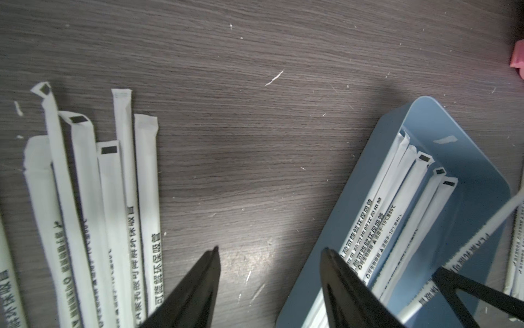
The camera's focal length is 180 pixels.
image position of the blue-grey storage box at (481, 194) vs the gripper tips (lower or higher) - higher
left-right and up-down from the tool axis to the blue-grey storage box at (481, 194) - right 266mm and down 50mm
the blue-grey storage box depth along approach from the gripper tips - 120mm
